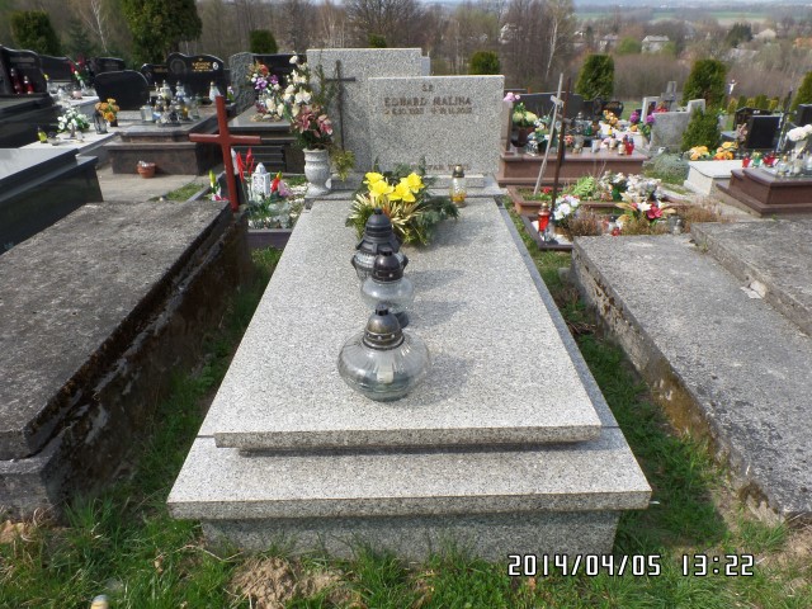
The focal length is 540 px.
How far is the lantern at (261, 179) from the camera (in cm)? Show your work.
Edges: (260, 162), (259, 202)
Physical size: about 27.5 cm
Size in the image = sqrt((260 - 259)^2 + (202 - 162)^2) = 40 px
Distance from the camera = focal length * physical size / size in the image = 540 * 27.5 / 40 = 371.2 cm
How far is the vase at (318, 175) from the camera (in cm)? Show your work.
Edges: (315, 148), (319, 196)
Physical size: about 25.6 cm
Size in the image = sqrt((319 - 315)^2 + (196 - 148)^2) = 48 px
Distance from the camera = focal length * physical size / size in the image = 540 * 25.6 / 48 = 288.0 cm
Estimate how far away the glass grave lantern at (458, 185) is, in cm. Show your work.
Edges: (458, 164), (458, 206)
Physical size: about 20.8 cm
Size in the image = 206 - 164 = 42 px
Distance from the camera = focal length * physical size / size in the image = 540 * 20.8 / 42 = 267.4 cm
